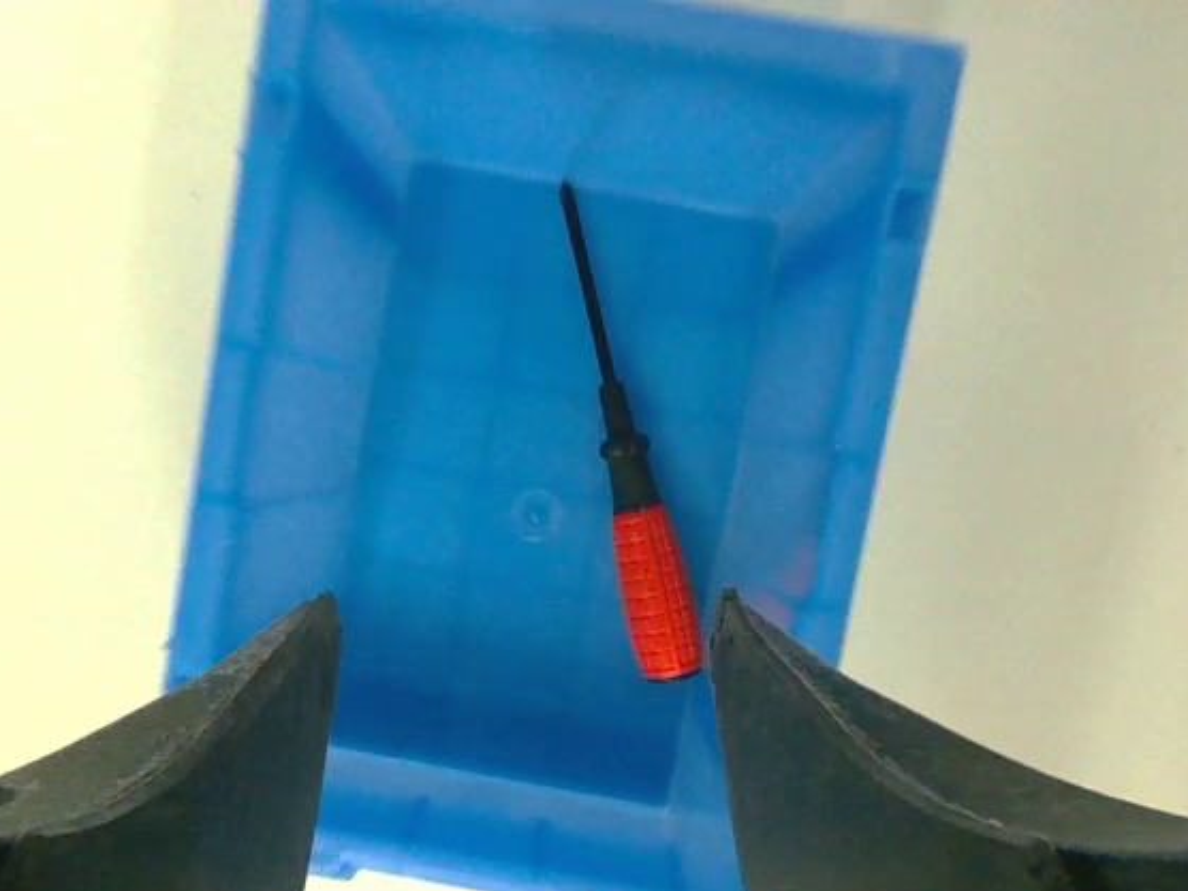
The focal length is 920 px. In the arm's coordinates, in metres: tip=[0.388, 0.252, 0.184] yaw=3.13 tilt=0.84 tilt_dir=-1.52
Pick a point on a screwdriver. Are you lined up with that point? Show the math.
Screwdriver: pixel (650, 565)
Going straight down, the gripper lands at: (561, 539)
Gap right in the image ≈ 0.028 m
Gap up in the image ≈ -0.007 m
Image right, in the arm's axes = (cos(yaw), sin(yaw)) = (cos(3.13), sin(3.13)) = (-1.000, 0.012)
Image up, in the arm's axes = (-sin(yaw), cos(yaw)) = (-0.012, -1.000)
Move = gap right * image right + gap up * image up = 0.028 * (-1.000, 0.012) + (-0.007) * (-0.012, -1.000) = (-0.028, 0.007) m
Goal = tip + move = (0.388, 0.252) + (-0.028, 0.007) = (0.360, 0.259) m
Length of the move = sqrt((-0.028)^2 + 0.007^2) = 0.029 m
Lined up (within 0.02 m)? 0.029 >= 0.02, so no
